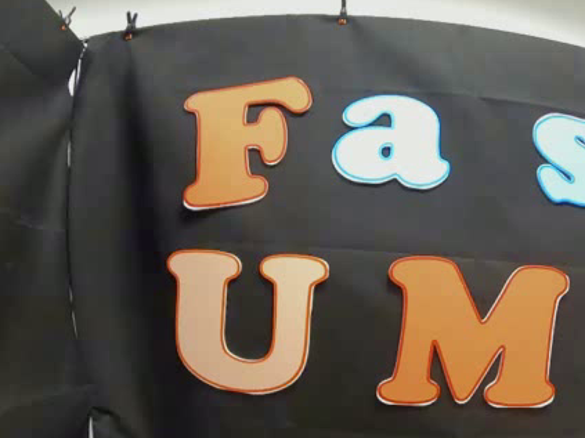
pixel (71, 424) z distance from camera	75.1 cm
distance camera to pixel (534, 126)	83.2 cm
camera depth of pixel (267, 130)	92.5 cm
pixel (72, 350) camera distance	87.4 cm
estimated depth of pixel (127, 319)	89.9 cm
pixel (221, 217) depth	89.8 cm
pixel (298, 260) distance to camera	82.4 cm
